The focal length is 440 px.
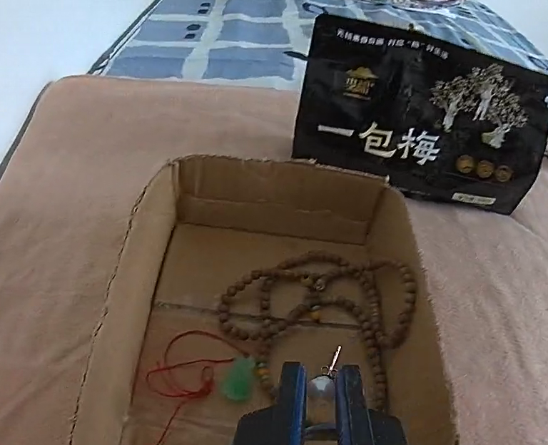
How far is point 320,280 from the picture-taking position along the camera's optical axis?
0.304 metres

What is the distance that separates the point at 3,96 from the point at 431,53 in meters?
0.406

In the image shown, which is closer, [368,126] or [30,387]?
[30,387]

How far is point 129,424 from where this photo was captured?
0.724 ft

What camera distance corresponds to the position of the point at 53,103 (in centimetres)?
43.9

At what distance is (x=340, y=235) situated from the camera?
13.35 inches

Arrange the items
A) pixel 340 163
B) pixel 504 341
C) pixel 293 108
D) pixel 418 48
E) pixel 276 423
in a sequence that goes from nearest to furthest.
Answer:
pixel 276 423
pixel 504 341
pixel 418 48
pixel 340 163
pixel 293 108

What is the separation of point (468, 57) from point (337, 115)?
12.7cm

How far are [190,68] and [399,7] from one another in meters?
0.694

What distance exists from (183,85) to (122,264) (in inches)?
13.04

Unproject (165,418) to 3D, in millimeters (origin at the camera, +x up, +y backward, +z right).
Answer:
(-109, -227, -64)

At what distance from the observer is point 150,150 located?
0.416 meters

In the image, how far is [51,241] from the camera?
31.8 cm

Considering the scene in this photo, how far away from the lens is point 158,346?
10.29 inches

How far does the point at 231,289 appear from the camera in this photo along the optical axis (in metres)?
0.288

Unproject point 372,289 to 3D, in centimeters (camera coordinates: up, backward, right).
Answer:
(-4.7, -30.3, 6.9)

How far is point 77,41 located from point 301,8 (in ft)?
1.643

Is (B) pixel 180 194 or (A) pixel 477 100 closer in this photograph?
(B) pixel 180 194

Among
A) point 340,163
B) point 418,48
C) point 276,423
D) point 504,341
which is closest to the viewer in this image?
point 276,423

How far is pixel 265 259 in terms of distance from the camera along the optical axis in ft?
1.051

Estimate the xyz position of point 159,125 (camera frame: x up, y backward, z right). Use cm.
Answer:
(10.3, -44.4, -12.0)

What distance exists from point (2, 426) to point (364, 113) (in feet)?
1.176

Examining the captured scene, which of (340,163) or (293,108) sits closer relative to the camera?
(340,163)
